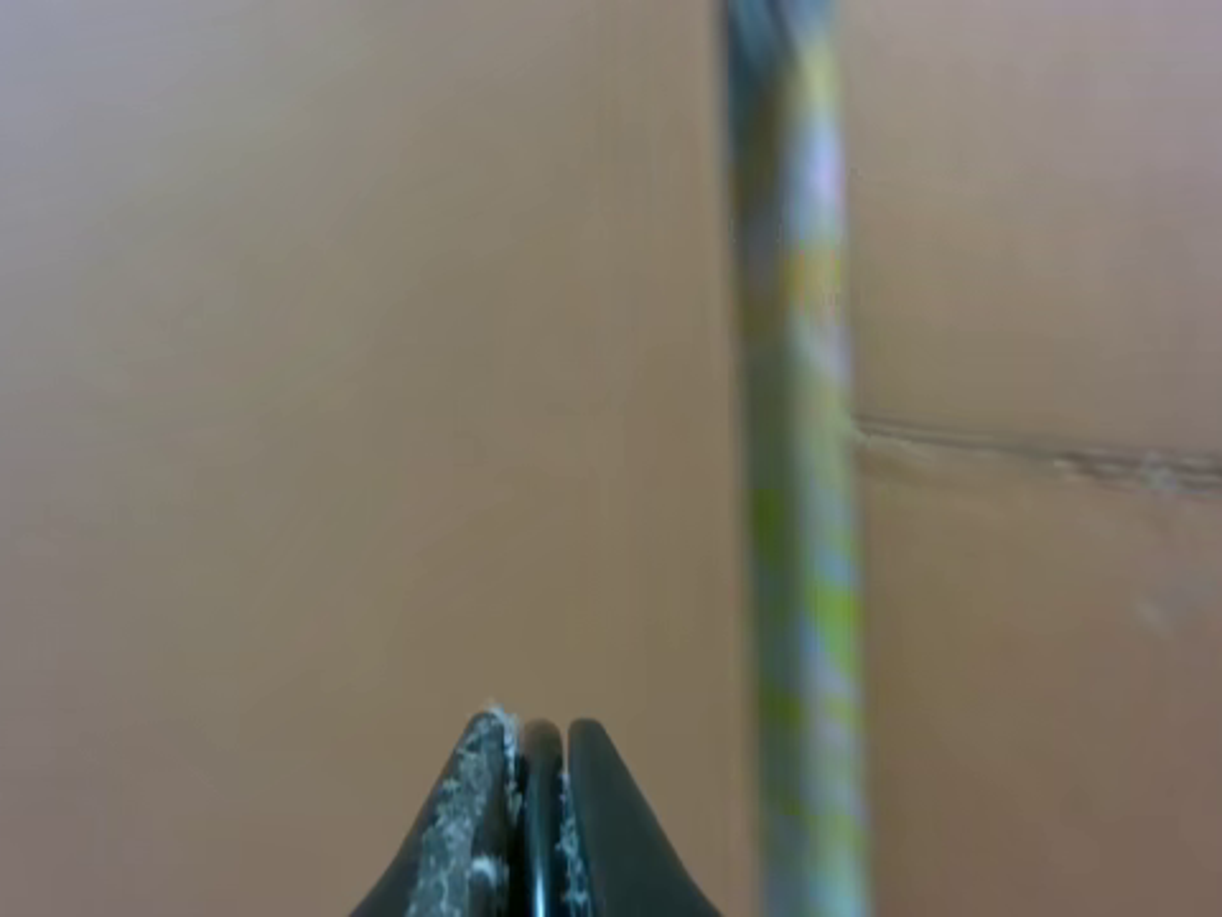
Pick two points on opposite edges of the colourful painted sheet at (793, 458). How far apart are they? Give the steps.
Real span: about 4.6 cm
Endpoints: (750, 460), (849, 456)
Span in the image = sqrt((849 - 750)^2 + (460 - 456)^2) = 99 px
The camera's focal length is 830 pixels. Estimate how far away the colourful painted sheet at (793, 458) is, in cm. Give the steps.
Distance = focal length * real span / span in the image = 830 * 4.6 / 99 = 38.6 cm
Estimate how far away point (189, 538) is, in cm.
28.8
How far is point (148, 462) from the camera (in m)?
0.278
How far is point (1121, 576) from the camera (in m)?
0.277
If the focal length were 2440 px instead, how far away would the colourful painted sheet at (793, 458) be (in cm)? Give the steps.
Distance = focal length * real span / span in the image = 2440 * 4.6 / 99 = 113.4 cm
